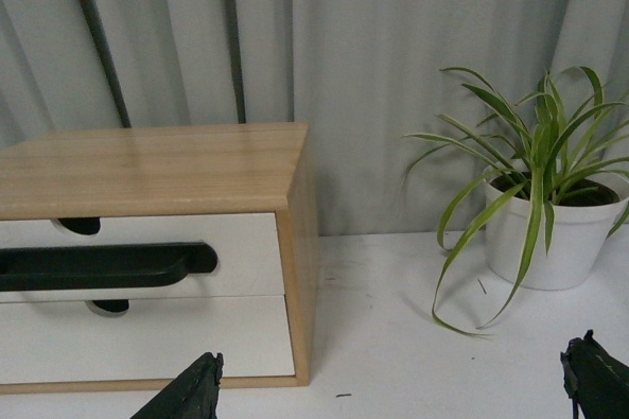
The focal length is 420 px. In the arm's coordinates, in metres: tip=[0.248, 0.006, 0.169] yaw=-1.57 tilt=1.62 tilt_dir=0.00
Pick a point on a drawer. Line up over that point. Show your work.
Drawer: pixel (55, 342)
Going straight down, the gripper lands: below the picture
Offset right in the picture: about -0.282 m
Offset up in the picture: about 0.235 m
Picture right, in the arm's axes = (cos(yaw), sin(yaw)) = (cos(-1.57), sin(-1.57)) = (0.001, -1.000)
Picture up, in the arm's axes = (-sin(yaw), cos(yaw)) = (1.000, 0.001)
Move = offset right * picture right + offset up * picture up = -0.282 * (0.001, -1.000) + 0.235 * (1.000, 0.001) = (0.235, 0.282) m
Target = tip + move = (0.248, 0.006) + (0.235, 0.282) = (0.483, 0.288) m
Length of the move = sqrt(0.235^2 + 0.282^2) = 0.367 m
Lined up before moving (within 0.02 m)? 0.367 >= 0.02, so no
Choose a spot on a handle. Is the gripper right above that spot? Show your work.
Handle: pixel (130, 265)
Going straight down, the gripper lands: below the picture
Offset right in the picture: about -0.173 m
Offset up in the picture: about 0.208 m
Picture right, in the arm's axes = (cos(yaw), sin(yaw)) = (cos(-1.57), sin(-1.57)) = (0.001, -1.000)
Picture up, in the arm's axes = (-sin(yaw), cos(yaw)) = (1.000, 0.001)
Move = offset right * picture right + offset up * picture up = -0.173 * (0.001, -1.000) + 0.208 * (1.000, 0.001) = (0.208, 0.173) m
Target = tip + move = (0.248, 0.006) + (0.208, 0.173) = (0.456, 0.179) m
Length of the move = sqrt(0.208^2 + 0.173^2) = 0.271 m
Lined up (within 0.02 m)? 0.271 >= 0.02, so no
